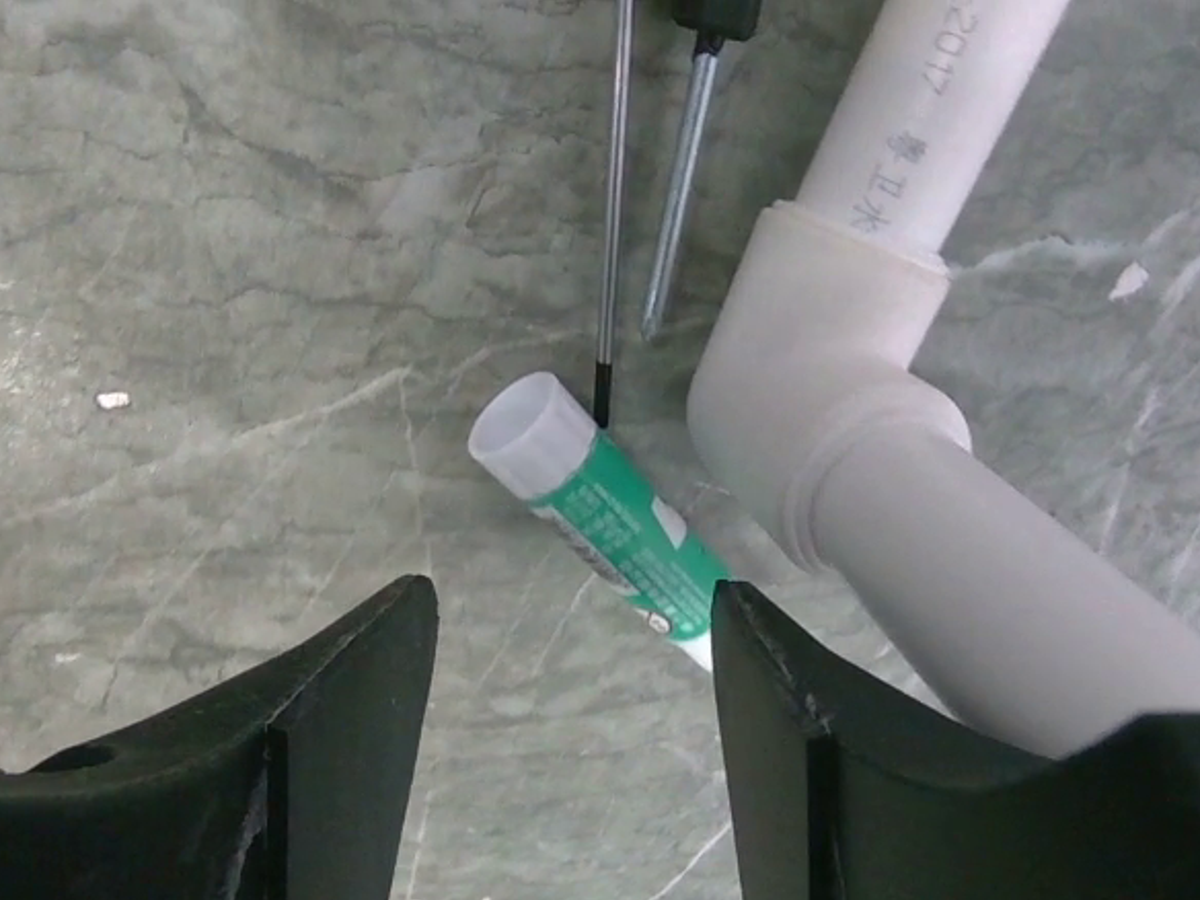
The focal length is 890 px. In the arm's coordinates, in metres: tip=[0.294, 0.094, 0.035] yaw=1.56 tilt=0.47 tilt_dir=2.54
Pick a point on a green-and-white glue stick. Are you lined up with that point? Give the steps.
Green-and-white glue stick: at (545, 453)
Going straight down, the gripper lands at: (551, 544)
Gap right in the picture ≈ -0.001 m
Gap up in the picture ≈ 0.021 m
Picture right, in the arm's axes = (cos(yaw), sin(yaw)) = (cos(1.56), sin(1.56)) = (0.011, 1.000)
Picture up, in the arm's axes = (-sin(yaw), cos(yaw)) = (-1.000, 0.011)
Move = gap right × picture right + gap up × picture up = -0.001 × (0.011, 1.000) + 0.021 × (-1.000, 0.011) = (-0.021, -0.001) m
Target = tip + move = (0.294, 0.094) + (-0.021, -0.001) = (0.273, 0.093) m
Length of the move = √((-0.021)² + (-0.001)²) = 0.021 m
Lined up (within 0.02 m)? 0.021 ≥ 0.02, so no
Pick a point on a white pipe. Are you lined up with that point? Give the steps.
White pipe: at (958, 46)
Going straight down, the gripper lands at: (551, 544)
Gap right in the picture ≈ 0.061 m
Gap up in the picture ≈ 0.083 m
Picture right, in the arm's axes = (cos(yaw), sin(yaw)) = (cos(1.56), sin(1.56)) = (0.011, 1.000)
Picture up, in the arm's axes = (-sin(yaw), cos(yaw)) = (-1.000, 0.011)
Move = gap right × picture right + gap up × picture up = 0.061 × (0.011, 1.000) + 0.083 × (-1.000, 0.011) = (-0.082, 0.062) m
Target = tip + move = (0.294, 0.094) + (-0.082, 0.062) = (0.212, 0.156) m
Length of the move = √((-0.082)² + 0.062²) = 0.103 m
Lined up (within 0.02 m)? 0.103 ≥ 0.02, so no
